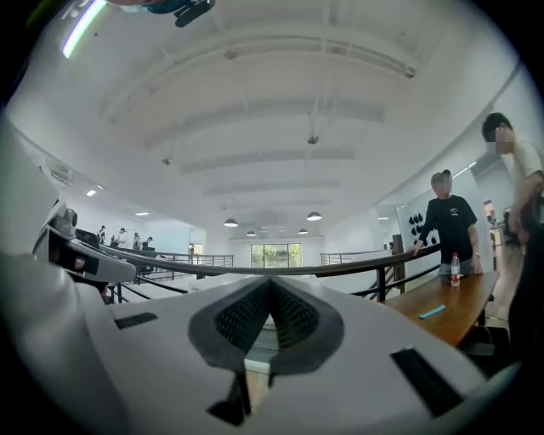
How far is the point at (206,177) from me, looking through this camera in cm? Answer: About 409 cm from the camera.
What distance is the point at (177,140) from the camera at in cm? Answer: Roughly 248 cm.
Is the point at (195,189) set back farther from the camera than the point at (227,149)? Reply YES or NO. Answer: YES.
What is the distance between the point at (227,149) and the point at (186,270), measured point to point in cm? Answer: It's about 311 cm.
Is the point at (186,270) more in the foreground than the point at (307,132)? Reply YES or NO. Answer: YES.
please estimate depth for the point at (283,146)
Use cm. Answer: It's roughly 305 cm from the lens.
